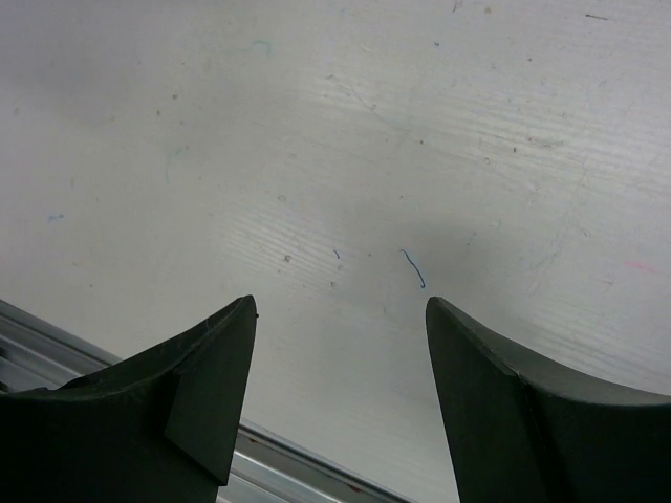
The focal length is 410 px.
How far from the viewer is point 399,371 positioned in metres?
0.24

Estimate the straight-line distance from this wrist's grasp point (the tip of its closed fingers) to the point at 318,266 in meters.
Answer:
0.09

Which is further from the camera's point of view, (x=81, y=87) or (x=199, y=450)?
(x=81, y=87)

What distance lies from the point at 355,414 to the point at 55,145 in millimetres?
275

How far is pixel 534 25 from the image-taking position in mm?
193

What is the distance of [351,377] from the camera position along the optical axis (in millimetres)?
246

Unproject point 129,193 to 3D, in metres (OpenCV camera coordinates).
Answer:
(-0.143, -0.043, 0.273)

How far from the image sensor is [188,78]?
249 mm

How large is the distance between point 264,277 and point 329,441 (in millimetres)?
110

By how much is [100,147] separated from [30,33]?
9.3 cm

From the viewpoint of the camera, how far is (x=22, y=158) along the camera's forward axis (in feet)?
0.97

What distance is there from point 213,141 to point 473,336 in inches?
8.10

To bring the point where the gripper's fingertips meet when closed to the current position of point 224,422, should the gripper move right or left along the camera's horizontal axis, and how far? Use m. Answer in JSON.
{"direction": "left", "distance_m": 0.031}

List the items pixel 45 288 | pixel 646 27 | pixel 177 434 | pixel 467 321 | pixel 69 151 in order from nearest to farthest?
pixel 177 434
pixel 467 321
pixel 646 27
pixel 69 151
pixel 45 288

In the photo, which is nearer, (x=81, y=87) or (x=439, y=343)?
(x=439, y=343)

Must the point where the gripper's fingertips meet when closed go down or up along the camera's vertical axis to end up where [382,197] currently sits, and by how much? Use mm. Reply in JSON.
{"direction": "up", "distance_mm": 51}

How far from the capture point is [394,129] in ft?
0.72

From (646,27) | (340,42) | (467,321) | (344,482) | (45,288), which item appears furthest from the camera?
(45,288)

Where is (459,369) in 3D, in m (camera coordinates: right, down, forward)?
(0.030, 0.029, 0.108)

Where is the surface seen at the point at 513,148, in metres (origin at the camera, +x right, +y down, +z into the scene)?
(0.084, -0.054, 0.203)

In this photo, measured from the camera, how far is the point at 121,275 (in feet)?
0.94

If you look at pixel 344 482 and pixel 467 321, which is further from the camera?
pixel 344 482

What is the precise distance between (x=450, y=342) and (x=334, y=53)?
0.569ft

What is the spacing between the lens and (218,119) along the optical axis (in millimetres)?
247

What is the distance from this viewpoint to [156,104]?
0.26 m

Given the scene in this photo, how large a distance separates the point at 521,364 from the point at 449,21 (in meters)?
0.18

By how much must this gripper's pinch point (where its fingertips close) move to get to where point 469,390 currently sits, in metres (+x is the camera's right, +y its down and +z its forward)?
(0.032, 0.014, -0.050)
